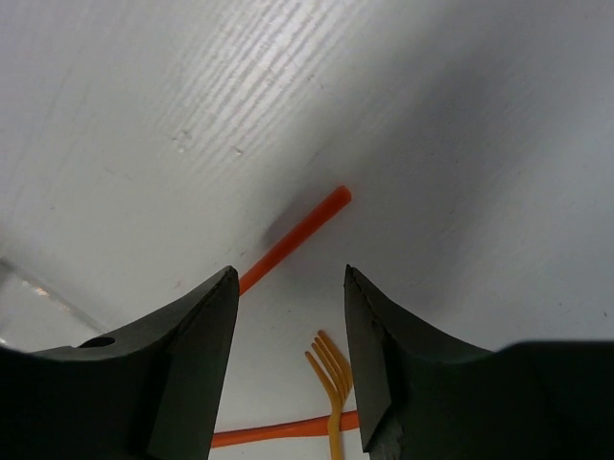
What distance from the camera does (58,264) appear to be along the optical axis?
0.629ft

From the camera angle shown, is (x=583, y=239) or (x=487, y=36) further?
(x=583, y=239)

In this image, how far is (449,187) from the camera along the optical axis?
0.151 metres

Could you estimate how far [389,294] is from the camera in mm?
177

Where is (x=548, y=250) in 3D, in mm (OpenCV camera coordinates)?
(103, 6, 158)

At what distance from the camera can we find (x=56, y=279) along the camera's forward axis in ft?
0.644

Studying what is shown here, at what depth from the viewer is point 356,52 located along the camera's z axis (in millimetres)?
134

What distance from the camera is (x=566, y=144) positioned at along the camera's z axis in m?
0.139

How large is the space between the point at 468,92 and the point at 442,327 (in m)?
0.108

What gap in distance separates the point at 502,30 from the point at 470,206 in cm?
6.4

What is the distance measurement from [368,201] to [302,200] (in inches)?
1.10

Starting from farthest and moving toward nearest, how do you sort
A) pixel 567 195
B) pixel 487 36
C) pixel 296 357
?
pixel 296 357
pixel 567 195
pixel 487 36

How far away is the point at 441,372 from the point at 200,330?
67 mm

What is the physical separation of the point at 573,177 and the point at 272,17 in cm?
12.8

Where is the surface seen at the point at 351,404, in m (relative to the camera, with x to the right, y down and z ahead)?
(0.025, 0.097, 0.214)

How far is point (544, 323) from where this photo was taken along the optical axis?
17.5 cm

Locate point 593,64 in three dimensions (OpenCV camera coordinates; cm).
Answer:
(9.8, -5.8, 12.7)

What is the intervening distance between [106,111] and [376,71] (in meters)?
0.110

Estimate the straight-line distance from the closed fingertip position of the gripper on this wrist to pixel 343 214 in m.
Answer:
0.036

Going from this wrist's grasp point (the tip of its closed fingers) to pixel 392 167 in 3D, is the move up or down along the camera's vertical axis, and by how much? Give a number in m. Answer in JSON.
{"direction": "up", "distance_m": 0.044}

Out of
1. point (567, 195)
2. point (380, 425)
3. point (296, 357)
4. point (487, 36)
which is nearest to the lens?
point (380, 425)

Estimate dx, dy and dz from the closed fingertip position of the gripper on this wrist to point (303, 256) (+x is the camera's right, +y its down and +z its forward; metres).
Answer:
(0.005, -0.007, 0.024)

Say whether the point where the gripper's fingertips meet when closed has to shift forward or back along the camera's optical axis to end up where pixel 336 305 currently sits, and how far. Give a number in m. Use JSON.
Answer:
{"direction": "forward", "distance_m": 0.034}

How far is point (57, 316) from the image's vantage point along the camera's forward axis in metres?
0.208

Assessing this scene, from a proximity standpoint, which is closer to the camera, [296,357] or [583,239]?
[583,239]

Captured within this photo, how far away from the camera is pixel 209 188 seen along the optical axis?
0.164 metres

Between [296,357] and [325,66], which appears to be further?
[296,357]
